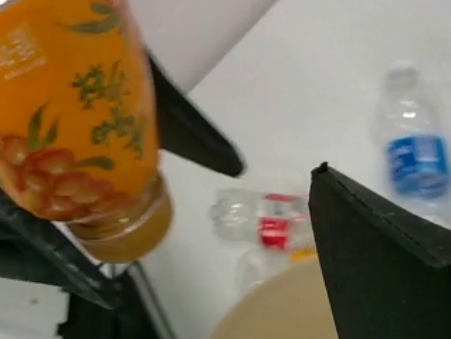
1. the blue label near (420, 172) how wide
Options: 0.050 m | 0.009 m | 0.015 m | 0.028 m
0.050 m
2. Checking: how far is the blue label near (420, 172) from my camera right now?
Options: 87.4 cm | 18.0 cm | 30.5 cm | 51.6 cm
51.6 cm
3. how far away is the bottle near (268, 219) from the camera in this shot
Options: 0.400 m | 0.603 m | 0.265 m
0.603 m
